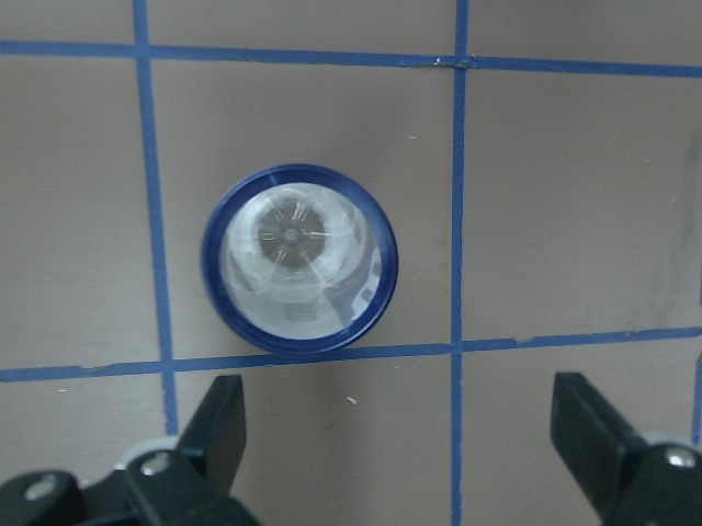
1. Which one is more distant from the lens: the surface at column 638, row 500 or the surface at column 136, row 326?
the surface at column 136, row 326
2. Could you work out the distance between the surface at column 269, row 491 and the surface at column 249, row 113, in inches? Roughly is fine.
approx. 12 inches
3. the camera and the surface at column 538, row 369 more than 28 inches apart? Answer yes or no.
no
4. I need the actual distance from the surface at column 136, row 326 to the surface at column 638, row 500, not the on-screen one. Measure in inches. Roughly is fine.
approx. 15 inches
